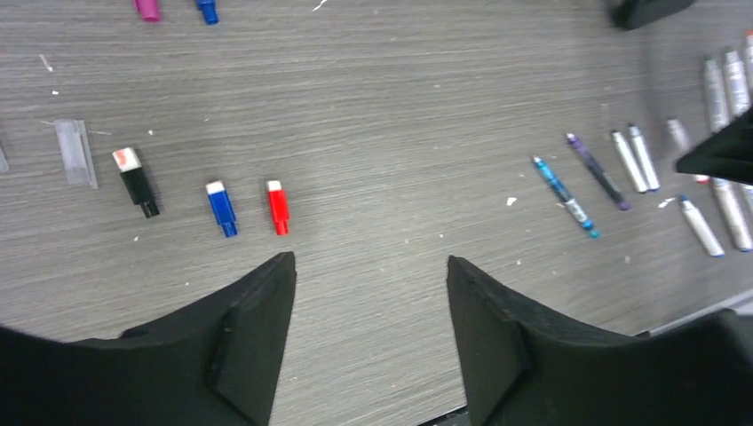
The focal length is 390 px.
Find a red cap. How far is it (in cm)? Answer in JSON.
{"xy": [278, 200], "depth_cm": 27.9}
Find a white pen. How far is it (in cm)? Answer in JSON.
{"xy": [638, 144], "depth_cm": 42.5}
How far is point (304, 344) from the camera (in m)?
0.309
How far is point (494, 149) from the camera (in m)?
0.359
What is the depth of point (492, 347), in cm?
9.1
